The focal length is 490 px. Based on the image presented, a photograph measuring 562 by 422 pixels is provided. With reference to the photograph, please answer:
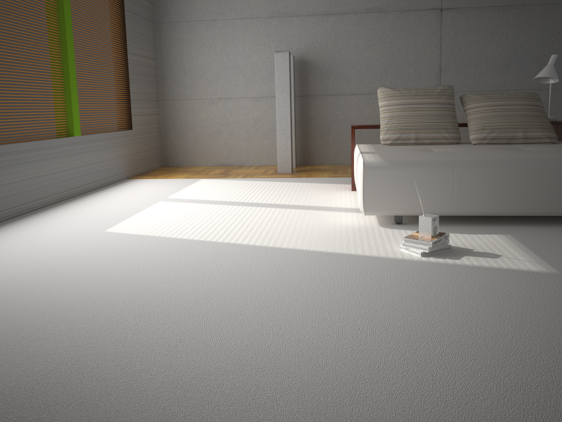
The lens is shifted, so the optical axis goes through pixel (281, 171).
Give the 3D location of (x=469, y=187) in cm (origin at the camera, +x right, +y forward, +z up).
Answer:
(140, 361, -12)

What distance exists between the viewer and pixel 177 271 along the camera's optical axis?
2828 millimetres

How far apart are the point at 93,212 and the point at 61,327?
253 cm

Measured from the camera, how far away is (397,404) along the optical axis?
1525 mm

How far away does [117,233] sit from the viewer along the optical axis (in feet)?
12.3

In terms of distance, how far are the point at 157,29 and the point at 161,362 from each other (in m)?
6.82

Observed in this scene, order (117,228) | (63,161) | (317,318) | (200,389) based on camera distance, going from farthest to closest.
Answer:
(63,161), (117,228), (317,318), (200,389)

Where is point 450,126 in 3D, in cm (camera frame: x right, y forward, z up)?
(169, 483, 45)

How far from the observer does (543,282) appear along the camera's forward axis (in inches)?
98.9

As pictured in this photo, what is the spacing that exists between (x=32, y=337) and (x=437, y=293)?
1.86m

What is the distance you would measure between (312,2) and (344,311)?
612 centimetres

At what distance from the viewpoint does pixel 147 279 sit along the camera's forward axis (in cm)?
271

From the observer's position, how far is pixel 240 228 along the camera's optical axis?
150 inches

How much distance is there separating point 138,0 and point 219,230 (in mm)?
4796

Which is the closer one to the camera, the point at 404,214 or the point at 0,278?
the point at 0,278

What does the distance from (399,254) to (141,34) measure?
568cm

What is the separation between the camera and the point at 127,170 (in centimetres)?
671

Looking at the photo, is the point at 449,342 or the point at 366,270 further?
the point at 366,270

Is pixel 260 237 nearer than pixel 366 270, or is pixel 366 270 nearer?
pixel 366 270

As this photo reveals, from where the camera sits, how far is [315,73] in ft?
24.8

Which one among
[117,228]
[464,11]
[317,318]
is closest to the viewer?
[317,318]

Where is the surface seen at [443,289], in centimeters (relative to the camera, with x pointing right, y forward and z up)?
(82, 246, -59)

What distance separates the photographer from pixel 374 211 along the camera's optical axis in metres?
3.72
